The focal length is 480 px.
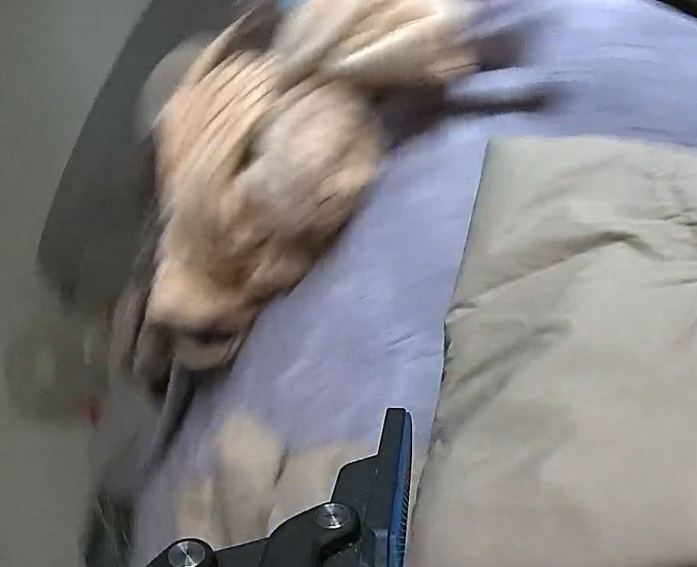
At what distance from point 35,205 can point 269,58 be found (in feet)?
5.006

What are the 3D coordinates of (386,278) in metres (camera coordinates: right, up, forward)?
(0.030, 0.004, 0.385)

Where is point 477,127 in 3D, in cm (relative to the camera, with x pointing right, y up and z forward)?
(10.0, 12.6, 36.0)

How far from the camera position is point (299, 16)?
443 millimetres

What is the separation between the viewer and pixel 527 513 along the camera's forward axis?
64 millimetres

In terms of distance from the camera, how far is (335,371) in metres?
0.401

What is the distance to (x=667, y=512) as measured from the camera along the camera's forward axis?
5.2 centimetres

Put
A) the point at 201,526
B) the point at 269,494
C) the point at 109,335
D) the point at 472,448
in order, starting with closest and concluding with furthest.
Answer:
the point at 472,448 → the point at 269,494 → the point at 201,526 → the point at 109,335

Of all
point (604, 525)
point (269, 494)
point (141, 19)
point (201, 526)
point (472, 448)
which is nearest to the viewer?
point (604, 525)

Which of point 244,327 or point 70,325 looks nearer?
point 244,327

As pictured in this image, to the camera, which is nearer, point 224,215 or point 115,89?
point 224,215

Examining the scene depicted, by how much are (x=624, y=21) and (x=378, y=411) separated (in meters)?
0.322

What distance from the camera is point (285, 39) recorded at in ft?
1.493

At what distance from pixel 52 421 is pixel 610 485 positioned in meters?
2.620

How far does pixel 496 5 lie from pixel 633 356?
0.371 metres

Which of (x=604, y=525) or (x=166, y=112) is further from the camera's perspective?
(x=166, y=112)

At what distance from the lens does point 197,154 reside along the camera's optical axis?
1.666 ft

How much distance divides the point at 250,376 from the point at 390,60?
0.411 m

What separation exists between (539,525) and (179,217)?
52.6 centimetres

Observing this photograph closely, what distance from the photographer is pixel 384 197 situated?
1.454 feet

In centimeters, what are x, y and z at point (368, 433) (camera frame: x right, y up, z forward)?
(1.3, -10.9, 33.5)

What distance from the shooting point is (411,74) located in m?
0.380

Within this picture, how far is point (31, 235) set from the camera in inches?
63.25
